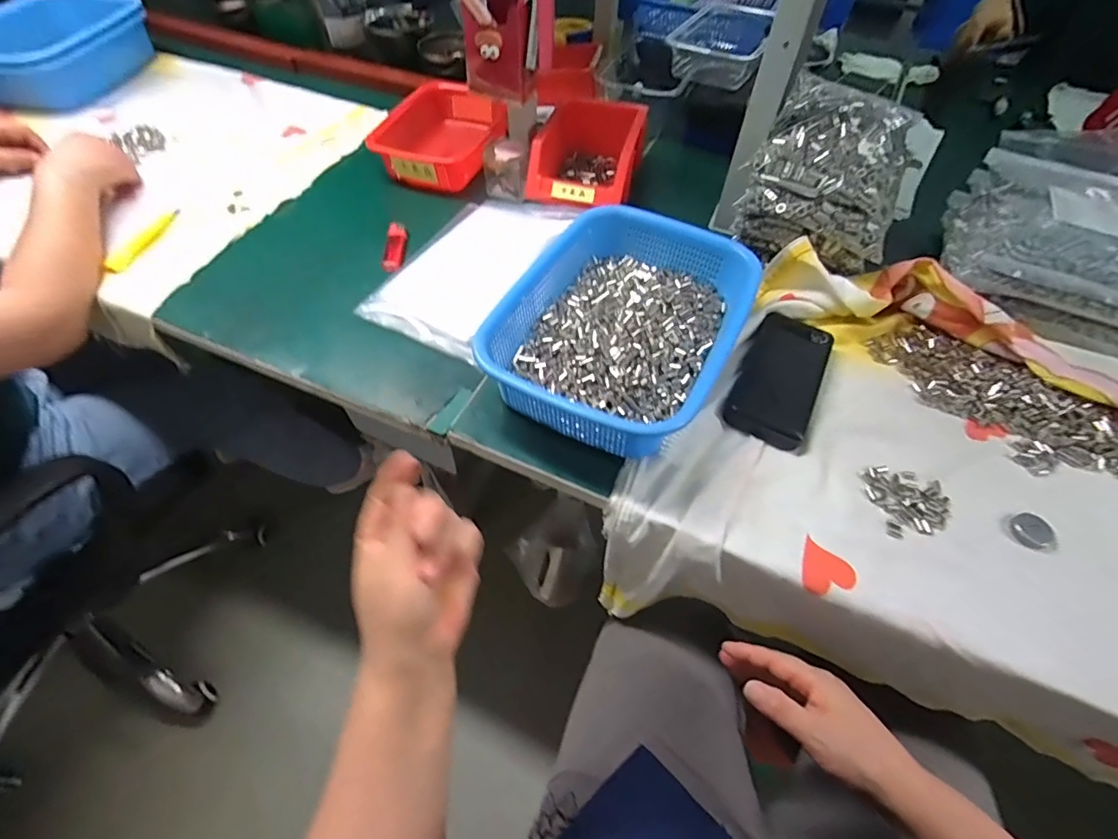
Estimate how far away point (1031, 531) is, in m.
0.433
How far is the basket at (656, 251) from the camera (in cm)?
51.5
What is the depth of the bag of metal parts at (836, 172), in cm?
60.5
